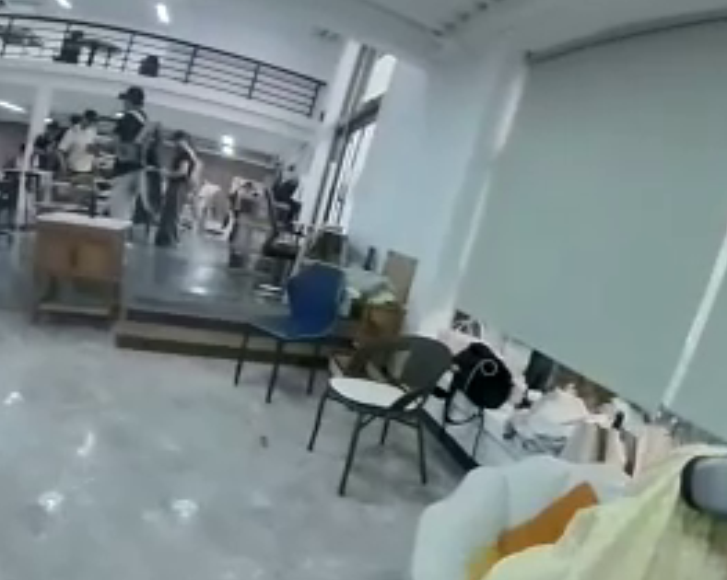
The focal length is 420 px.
Which sits in front relative to the camera, the spot at column 432, row 470 or the spot at column 297, row 241? Reply in plain English. The spot at column 432, row 470, by the look of it.
Check the photo: how much farther is the spot at column 250, row 266 than the spot at column 413, row 133? Reply in plain English. Around 2.6ft, I think.
Determine whether the spot at column 131, row 412 or the spot at column 214, row 75 is closer to the camera. Reply in plain English. The spot at column 131, row 412 is closest.
How far is it from the spot at column 413, row 133 over to the spot at column 297, row 241? Reply in plain English. It's about 4.6ft.
Depth estimate for the spot at column 427, row 564, please. Reply in plain English. The camera is 3.5ft from the spot at column 427, row 564.
